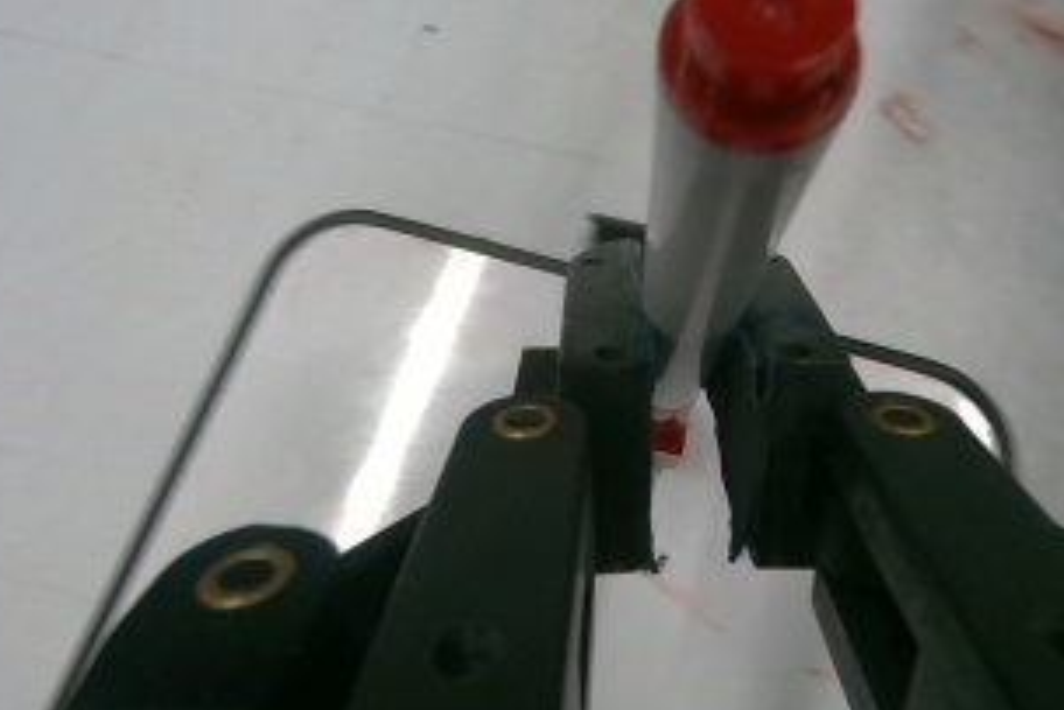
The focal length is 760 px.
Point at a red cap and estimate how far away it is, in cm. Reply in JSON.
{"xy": [761, 50], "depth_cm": 4.8}
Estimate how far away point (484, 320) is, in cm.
16.3
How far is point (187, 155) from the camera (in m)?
0.181
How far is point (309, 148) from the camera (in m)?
0.181
